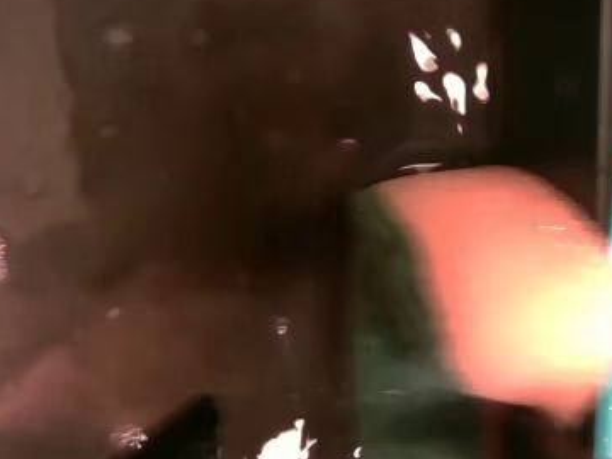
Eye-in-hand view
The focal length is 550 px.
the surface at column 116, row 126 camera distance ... 0.12 meters
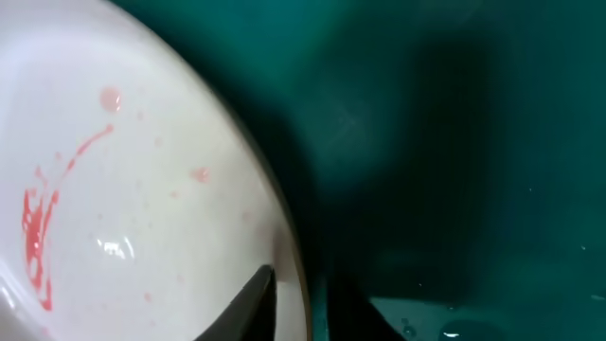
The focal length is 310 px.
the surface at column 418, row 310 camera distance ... 0.09 meters
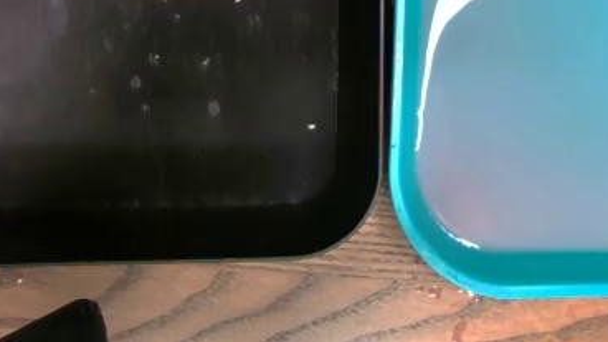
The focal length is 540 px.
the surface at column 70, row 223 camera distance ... 0.18 meters
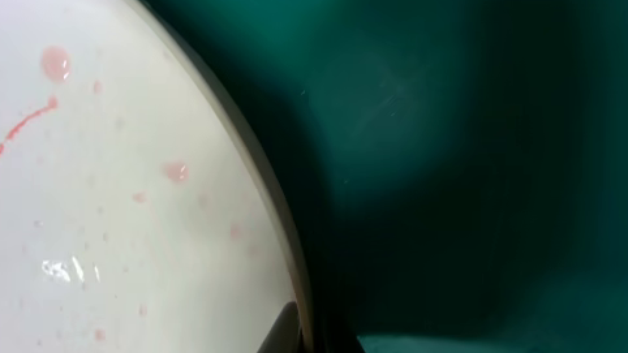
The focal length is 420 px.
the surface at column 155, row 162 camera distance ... 0.10 meters
